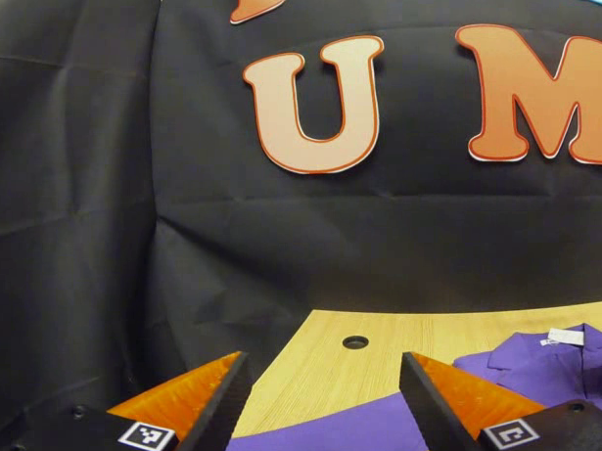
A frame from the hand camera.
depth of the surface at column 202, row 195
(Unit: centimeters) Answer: Roughly 82.8 cm.
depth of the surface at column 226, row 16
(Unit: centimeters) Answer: Roughly 66.9 cm.
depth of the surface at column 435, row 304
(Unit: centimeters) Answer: Roughly 70.8 cm.
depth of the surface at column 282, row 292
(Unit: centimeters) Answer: Roughly 85.5 cm.
